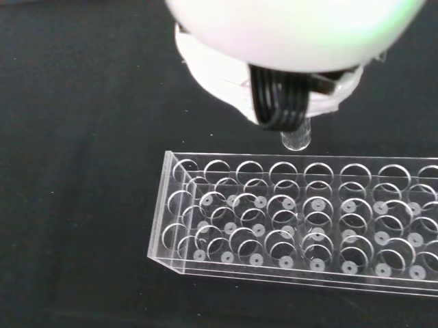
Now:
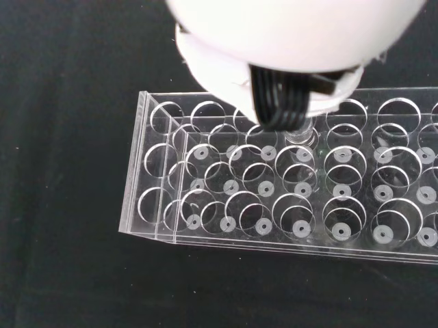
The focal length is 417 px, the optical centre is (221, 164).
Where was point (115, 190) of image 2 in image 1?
[134, 229]
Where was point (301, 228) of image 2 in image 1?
[286, 262]
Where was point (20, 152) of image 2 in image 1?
[55, 195]
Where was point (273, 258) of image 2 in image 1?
[263, 287]
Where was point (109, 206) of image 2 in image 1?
[128, 242]
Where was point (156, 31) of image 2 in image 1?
[173, 103]
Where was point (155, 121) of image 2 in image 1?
[175, 173]
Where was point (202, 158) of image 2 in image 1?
[208, 204]
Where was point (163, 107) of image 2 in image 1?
[182, 164]
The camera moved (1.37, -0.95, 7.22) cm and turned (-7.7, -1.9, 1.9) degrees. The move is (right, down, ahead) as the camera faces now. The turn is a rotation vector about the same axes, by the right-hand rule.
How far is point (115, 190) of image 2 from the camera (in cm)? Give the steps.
Match in image 1: (134, 229)
Lens distortion: small
With the camera's turn undone = (134, 229) rotated by (7.7, 1.9, -1.9) degrees = (151, 175)
Disparity in x = 151 - 115 = 36 px
Pixels from centre = 151 - 221 = -70 px
Depth = (focal length * move right - pixels from centre * move ahead) / disparity = (417 * 1.37 - (-70) * 7.22) / 36 = (571.29 - (-505.4)) / 36 = 1076.69 / 36 = 29.9 cm
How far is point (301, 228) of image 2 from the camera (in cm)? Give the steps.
Match in image 1: (286, 262)
Lens distortion: small
With the camera's turn undone = (286, 262) rotated by (7.7, 1.9, -1.9) degrees = (301, 202)
Disparity in y = 202 - 228 = -26 px
Pixels from centre = 202 - 164 = 38 px
Depth = (focal length * move down - pixels from centre * move ahead) / disparity = (417 * (-0.95) - 38 * 7.22) / (-26) = (-396.15 - 274.36) / (-26) = -670.51 / (-26) = 25.8 cm
